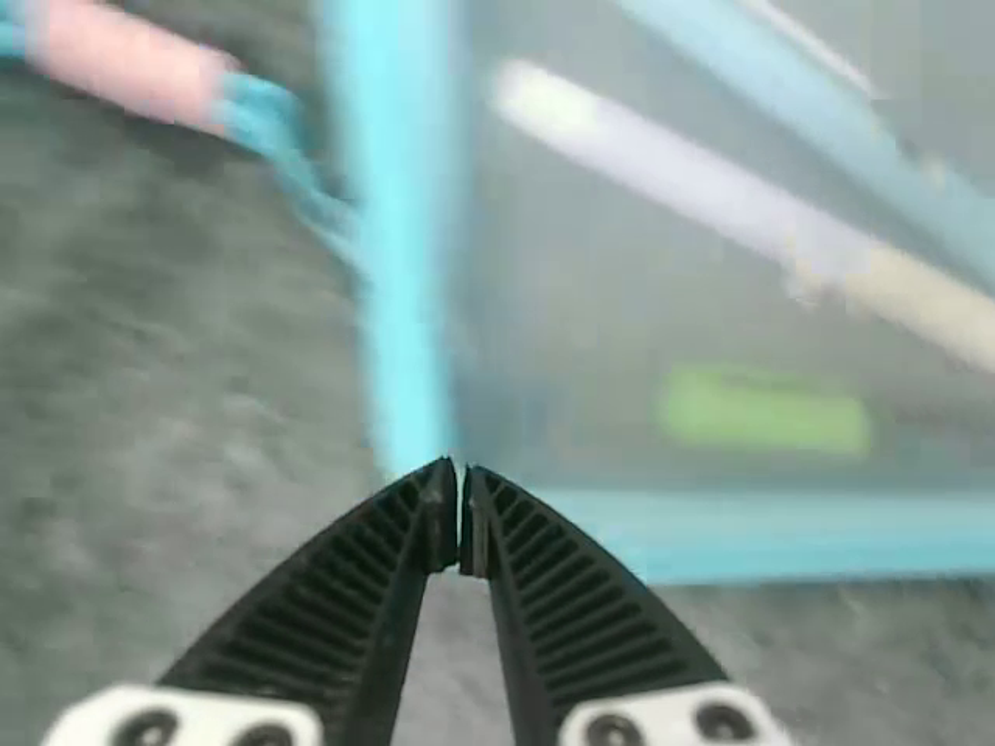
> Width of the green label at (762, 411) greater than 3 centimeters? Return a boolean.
False
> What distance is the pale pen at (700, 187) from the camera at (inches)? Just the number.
5.6
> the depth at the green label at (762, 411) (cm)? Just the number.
15.4
